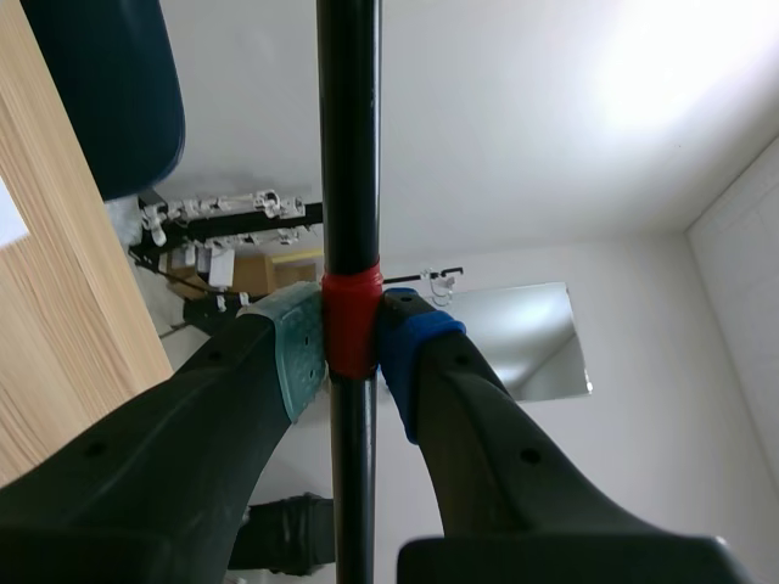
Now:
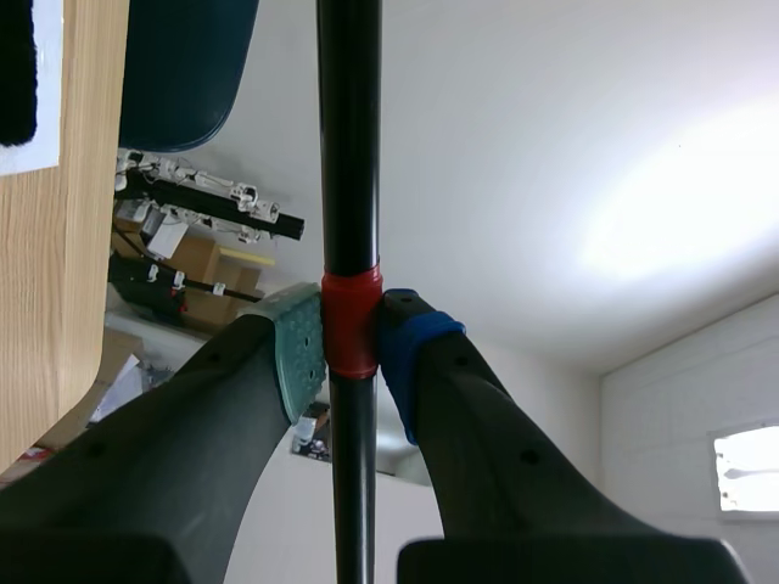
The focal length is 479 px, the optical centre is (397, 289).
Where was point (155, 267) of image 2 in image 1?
[220, 297]
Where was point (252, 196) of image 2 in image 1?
[274, 199]
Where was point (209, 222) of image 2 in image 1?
[250, 238]
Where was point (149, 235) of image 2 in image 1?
[205, 272]
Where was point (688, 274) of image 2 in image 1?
[734, 88]
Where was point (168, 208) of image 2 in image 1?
[211, 242]
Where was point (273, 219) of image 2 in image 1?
[301, 212]
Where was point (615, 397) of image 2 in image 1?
[706, 247]
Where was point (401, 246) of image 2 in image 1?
[428, 187]
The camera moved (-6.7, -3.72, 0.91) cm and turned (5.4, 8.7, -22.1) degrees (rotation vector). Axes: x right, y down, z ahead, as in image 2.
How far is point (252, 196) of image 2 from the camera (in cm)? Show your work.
In image 1: (274, 199)
Lens distortion: small
Without the rotation = (274, 199) rotated by (-5.4, -8.7, 22.1) degrees = (234, 186)
Parallax in x = 234 - 252 = -18 px
Pixels from centre = 234 - 397 = -163 px
Depth = (focal length · move right - pixels from centre · move ahead) / parallax = (479 · (-6.7) - (-163) · 0.91) / (-18) = (-3209.3 - (-148.33)) / (-18) = -3060.97 / (-18) = 170.1 cm
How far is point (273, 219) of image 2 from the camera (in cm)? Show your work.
In image 1: (301, 212)
Lens distortion: small
Without the rotation = (301, 212) rotated by (-5.4, -8.7, 22.1) degrees = (255, 210)
Parallax in x = 255 - 273 = -18 px
Pixels from centre = 255 - 397 = -142 px
Depth = (focal length · move right - pixels from centre · move ahead) / parallax = (479 · (-6.7) - (-142) · 0.91) / (-18) = (-3209.3 - (-129.22)) / (-18) = -3080.08 / (-18) = 171.1 cm
